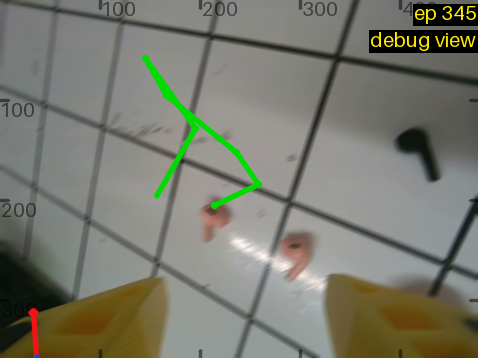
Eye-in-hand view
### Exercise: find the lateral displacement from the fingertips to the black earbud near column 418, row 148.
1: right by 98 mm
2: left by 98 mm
1: right by 98 mm

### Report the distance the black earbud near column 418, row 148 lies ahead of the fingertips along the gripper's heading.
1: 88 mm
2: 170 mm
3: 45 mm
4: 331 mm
1: 88 mm

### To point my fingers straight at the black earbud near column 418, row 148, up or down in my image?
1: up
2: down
1: up

